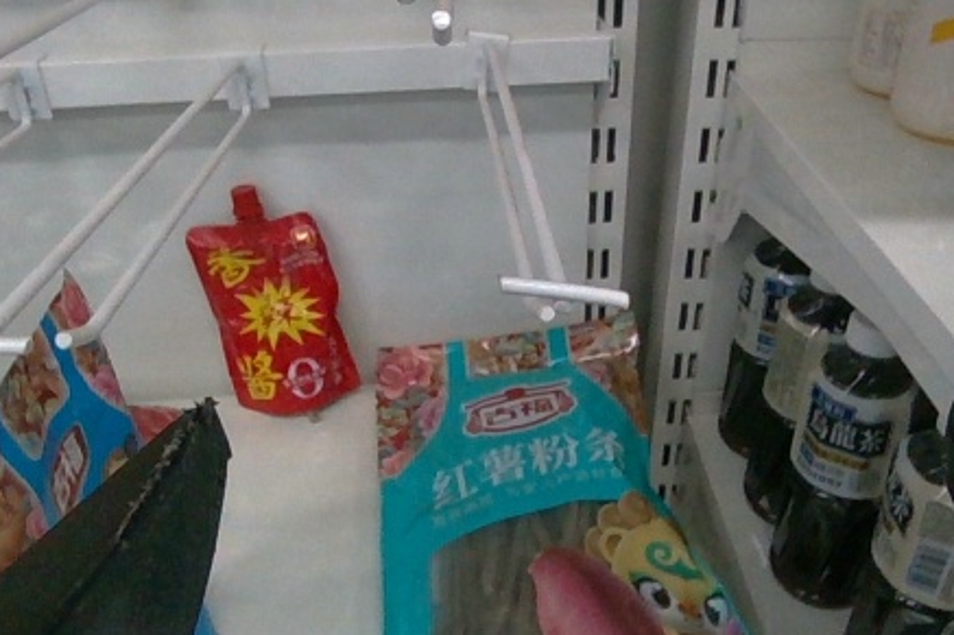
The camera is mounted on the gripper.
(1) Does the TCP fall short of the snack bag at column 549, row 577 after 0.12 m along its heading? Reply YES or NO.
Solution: YES
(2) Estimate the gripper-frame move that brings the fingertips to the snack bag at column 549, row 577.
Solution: 0.018 m to the right, 0.317 m down, 0.238 m forward
